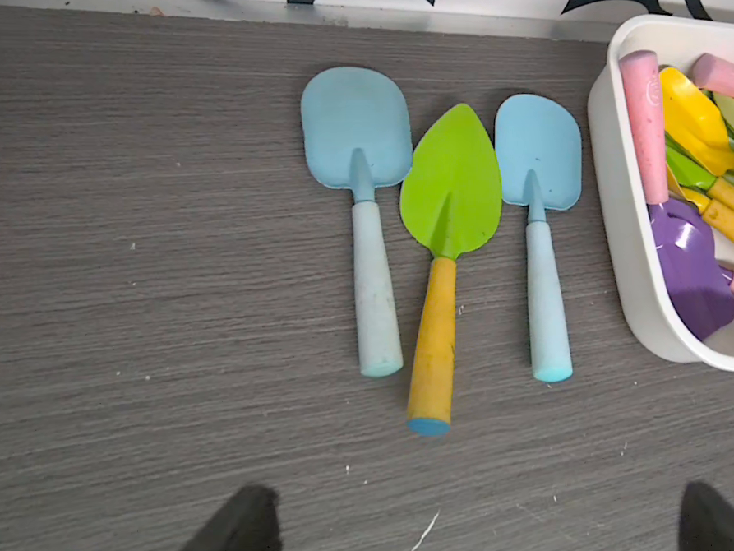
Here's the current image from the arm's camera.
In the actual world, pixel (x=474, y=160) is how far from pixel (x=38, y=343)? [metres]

0.278

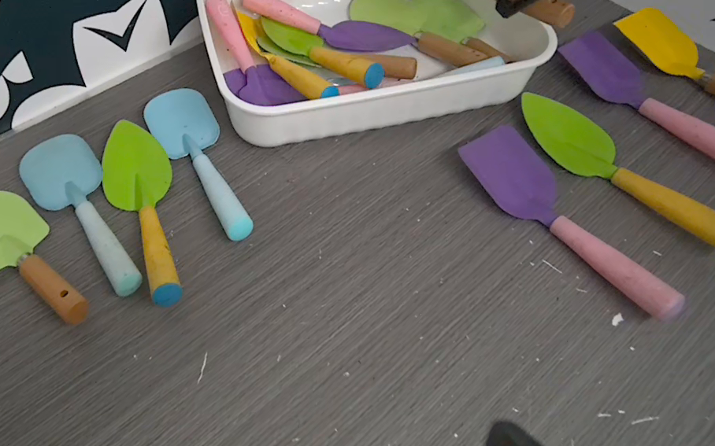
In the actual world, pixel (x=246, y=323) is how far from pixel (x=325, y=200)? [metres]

0.142

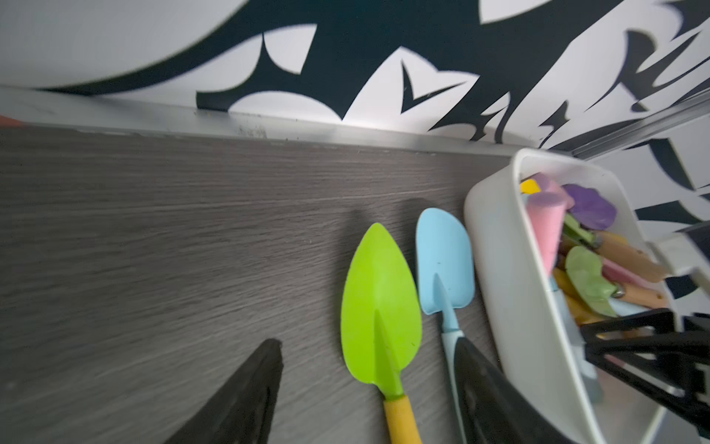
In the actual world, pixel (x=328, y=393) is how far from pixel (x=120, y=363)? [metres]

0.105

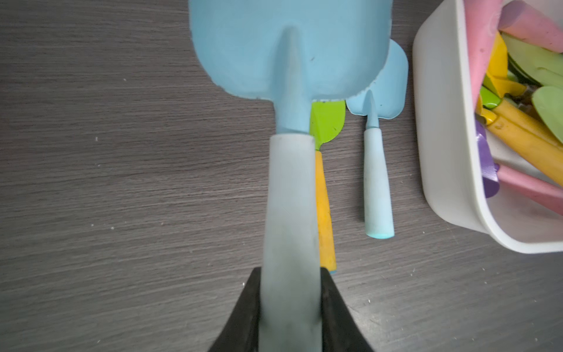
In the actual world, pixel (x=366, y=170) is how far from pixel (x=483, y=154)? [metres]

0.131

